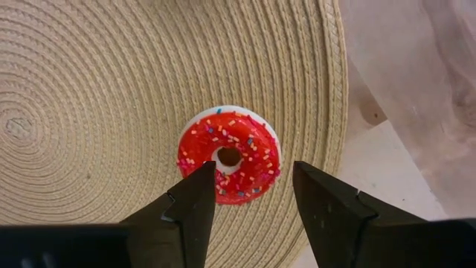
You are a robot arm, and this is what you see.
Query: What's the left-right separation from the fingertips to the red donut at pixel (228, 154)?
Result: 1.4 cm left
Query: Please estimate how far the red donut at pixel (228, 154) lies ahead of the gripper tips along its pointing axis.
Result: approximately 0.7 cm
